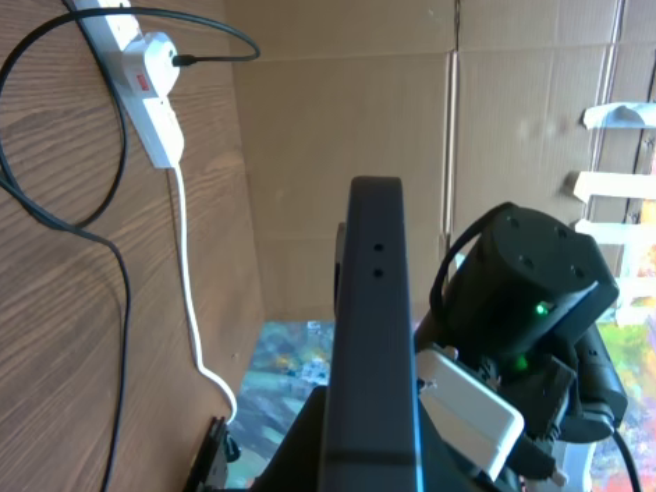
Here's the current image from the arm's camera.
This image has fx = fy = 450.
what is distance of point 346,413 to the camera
6.7 cm.

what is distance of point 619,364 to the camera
113.5 cm.

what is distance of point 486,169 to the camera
96.4 cm.

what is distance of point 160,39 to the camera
46.9 cm.

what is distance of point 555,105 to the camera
90.5 cm.

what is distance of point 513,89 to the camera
90.0 cm.

